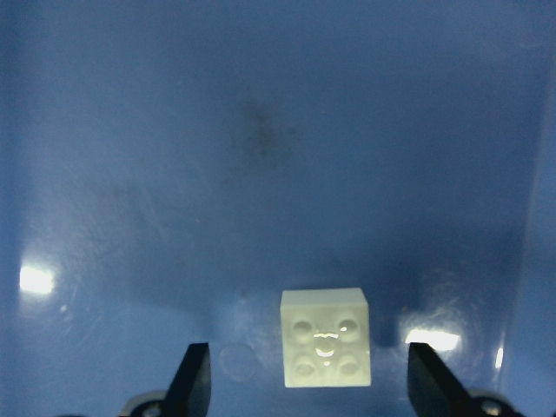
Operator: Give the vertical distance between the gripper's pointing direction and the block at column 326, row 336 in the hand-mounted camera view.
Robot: 1.2 centimetres up.
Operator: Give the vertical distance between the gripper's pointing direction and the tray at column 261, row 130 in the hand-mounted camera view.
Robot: 8.8 centimetres up.
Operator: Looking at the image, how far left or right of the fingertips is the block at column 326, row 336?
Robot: 0.5 centimetres right.
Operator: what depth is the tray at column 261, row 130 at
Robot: Roughly 16.0 centimetres.
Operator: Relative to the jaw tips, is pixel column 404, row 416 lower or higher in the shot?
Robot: Lower.
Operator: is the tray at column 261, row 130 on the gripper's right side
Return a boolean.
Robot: False
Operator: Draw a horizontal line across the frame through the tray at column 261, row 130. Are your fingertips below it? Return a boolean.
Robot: True.
